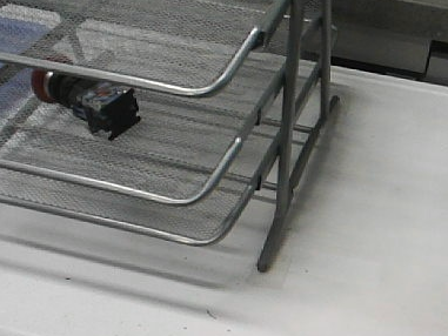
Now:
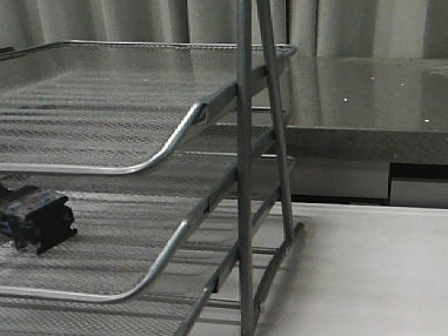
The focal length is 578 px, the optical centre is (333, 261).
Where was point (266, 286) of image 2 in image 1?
[300, 170]
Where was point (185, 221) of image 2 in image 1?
[238, 138]
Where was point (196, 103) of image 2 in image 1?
[255, 28]
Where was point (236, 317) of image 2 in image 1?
[272, 196]
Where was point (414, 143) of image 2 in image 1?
out of view
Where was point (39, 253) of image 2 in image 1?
[110, 139]
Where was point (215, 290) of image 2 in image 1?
[258, 187]
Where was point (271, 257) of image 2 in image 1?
[306, 137]
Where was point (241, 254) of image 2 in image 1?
[281, 150]
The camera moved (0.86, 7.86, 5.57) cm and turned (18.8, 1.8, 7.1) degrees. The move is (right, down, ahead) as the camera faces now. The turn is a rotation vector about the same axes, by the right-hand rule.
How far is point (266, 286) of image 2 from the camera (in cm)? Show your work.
In image 1: (300, 170)
Lens distortion: small
Without the rotation = (300, 170) rotated by (-18.8, -1.8, -7.1) degrees = (282, 367)
Shift in y = 367 - 286 = 81 px
Pixels from centre = 367 - 261 = 106 px
Depth = (focal length * move down - pixels from centre * move ahead) / shift = (578 * 7.86 - 106 * 5.57) / 81 = (4543.08 - 590.42) / 81 = 3952.66 / 81 = 48.8 cm
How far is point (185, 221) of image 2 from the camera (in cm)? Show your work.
In image 1: (238, 138)
Lens distortion: small
Without the rotation = (238, 138) rotated by (-18.8, -1.8, -7.1) degrees = (218, 343)
Shift in y = 343 - 221 = 122 px
Pixels from centre = 343 - 261 = 82 px
Depth = (focal length * move down - pixels from centre * move ahead) / shift = (578 * 7.86 - 82 * 5.57) / 122 = (4543.08 - 456.74) / 122 = 4086.34 / 122 = 33.5 cm
